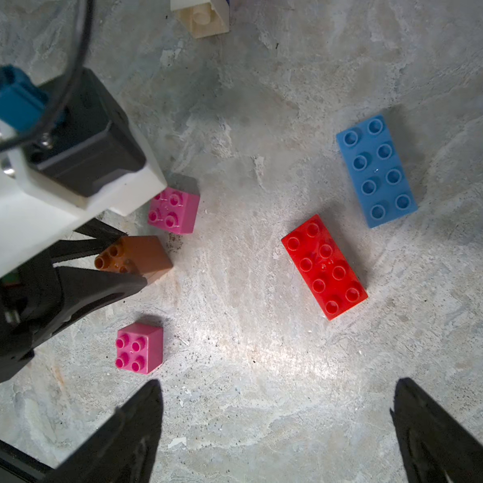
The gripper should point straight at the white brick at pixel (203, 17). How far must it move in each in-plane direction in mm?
left by 54 millimeters; up by 134 millimeters
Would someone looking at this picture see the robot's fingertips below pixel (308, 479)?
no
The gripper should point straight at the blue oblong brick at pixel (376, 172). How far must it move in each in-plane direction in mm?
right by 63 millimeters; up by 46 millimeters
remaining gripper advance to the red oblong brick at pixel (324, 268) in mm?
94 millimeters
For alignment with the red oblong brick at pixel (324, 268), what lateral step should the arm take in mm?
right by 33 millimeters
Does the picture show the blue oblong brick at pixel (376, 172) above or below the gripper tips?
above
